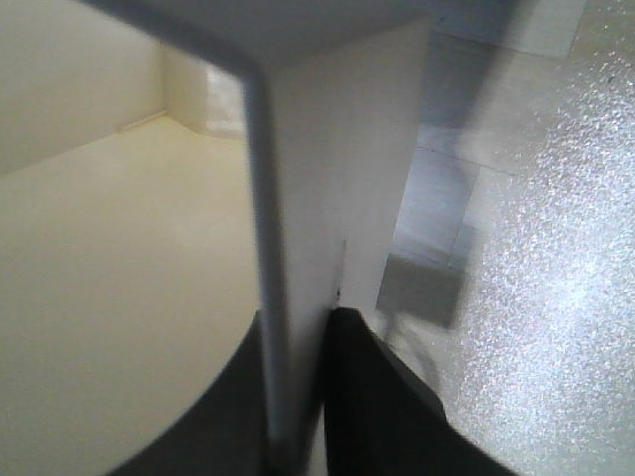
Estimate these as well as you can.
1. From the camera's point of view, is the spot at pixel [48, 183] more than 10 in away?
Yep.
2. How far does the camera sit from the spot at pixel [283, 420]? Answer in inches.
Approximately 3 in.
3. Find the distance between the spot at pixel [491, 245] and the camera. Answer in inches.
Approximately 25 in.
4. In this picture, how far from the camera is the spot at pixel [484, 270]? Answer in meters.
Approximately 0.64 m.
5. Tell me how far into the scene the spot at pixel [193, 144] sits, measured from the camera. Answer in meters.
Approximately 0.51 m.
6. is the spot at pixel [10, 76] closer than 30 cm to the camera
Nope.
